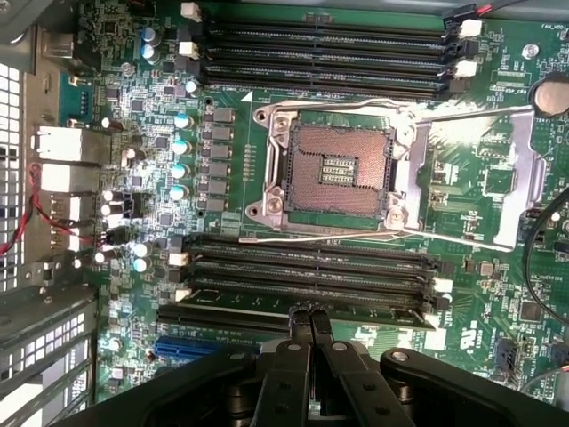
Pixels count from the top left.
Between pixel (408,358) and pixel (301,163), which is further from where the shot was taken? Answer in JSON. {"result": "pixel (301,163)"}
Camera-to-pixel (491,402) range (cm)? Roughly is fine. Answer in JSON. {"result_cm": 8}
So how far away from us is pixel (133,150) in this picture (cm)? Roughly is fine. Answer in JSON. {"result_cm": 20}
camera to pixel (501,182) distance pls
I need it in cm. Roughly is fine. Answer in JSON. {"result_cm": 20}
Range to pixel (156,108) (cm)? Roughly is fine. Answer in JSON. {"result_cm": 21}
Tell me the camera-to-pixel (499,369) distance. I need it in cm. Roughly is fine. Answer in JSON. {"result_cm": 21}
